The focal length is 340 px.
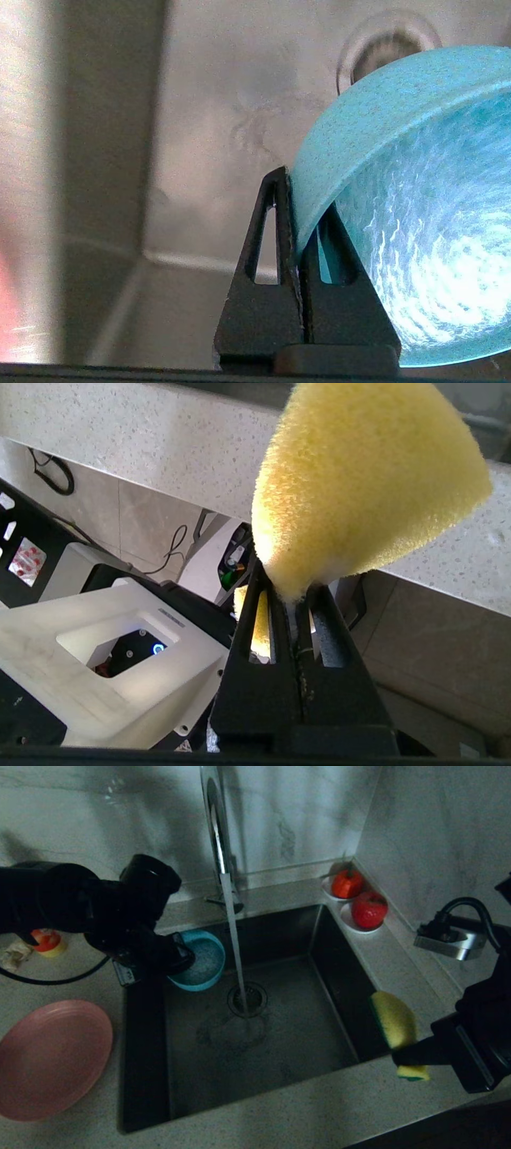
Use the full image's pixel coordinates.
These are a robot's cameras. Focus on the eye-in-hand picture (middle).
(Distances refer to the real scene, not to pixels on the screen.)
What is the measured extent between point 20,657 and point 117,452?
0.226 meters

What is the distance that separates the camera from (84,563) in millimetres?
461

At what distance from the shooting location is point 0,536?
50.2cm

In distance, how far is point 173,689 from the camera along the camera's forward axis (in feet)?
1.017

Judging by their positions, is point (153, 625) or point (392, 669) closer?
point (153, 625)

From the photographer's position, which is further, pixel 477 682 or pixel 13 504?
pixel 477 682

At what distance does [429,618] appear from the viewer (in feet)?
3.819

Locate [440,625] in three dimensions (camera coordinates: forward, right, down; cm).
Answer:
(116.0, 62.1, 17.3)

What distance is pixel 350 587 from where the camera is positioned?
1.066 m

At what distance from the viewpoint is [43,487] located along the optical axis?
67.12 inches

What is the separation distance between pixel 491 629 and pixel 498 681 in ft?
0.637

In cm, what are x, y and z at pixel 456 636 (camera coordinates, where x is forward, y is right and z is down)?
(115.1, 67.0, 20.5)

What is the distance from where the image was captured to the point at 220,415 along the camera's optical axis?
0.982ft

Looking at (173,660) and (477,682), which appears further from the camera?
(477,682)

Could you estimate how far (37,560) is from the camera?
1.602 feet

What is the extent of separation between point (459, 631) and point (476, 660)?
118 mm

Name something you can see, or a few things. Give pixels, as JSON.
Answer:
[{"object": "yellow sponge", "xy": [361, 483]}]

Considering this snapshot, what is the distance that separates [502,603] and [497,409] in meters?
0.253
